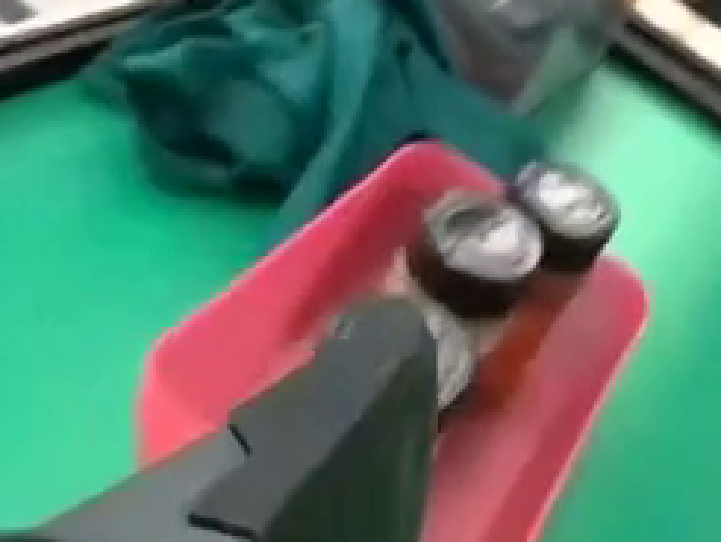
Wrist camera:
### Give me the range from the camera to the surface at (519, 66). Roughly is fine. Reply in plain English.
The surface at (519, 66) sits about 52 centimetres away.

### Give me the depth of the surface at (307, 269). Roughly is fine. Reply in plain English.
Estimated at 38 centimetres.

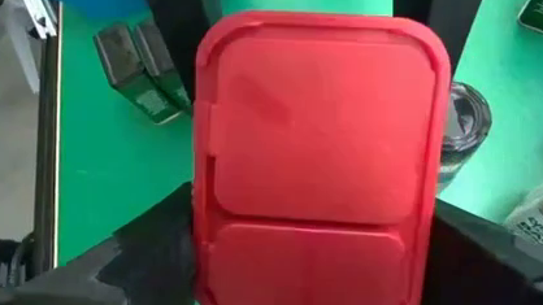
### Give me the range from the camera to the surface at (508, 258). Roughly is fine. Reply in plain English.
The surface at (508, 258) sits about 7 centimetres away.

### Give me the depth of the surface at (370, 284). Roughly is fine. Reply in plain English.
Estimated at 9 centimetres.

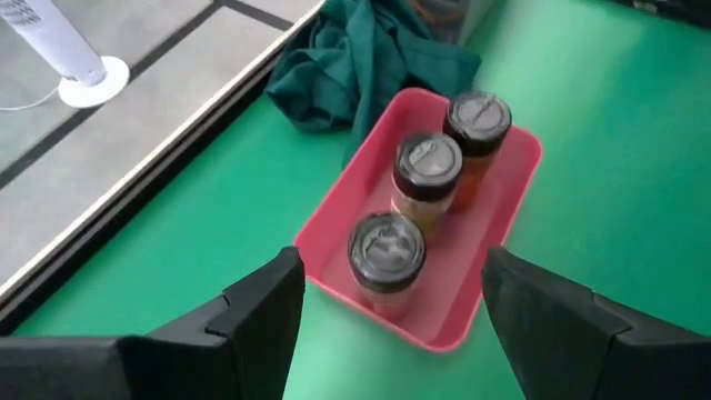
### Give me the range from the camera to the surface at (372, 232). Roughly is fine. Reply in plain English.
The surface at (372, 232) sits about 21 centimetres away.

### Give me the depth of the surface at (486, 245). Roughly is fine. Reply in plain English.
Estimated at 30 centimetres.

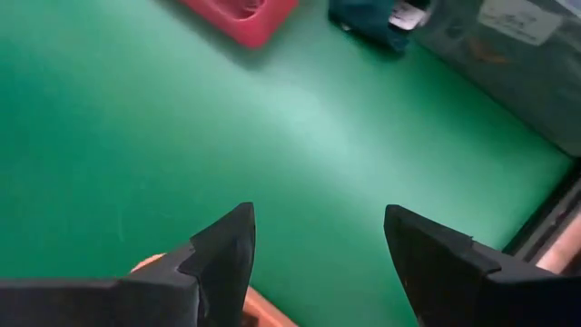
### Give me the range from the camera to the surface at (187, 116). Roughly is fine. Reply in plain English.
The surface at (187, 116) sits about 32 centimetres away.

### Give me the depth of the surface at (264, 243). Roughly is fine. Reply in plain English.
Estimated at 30 centimetres.

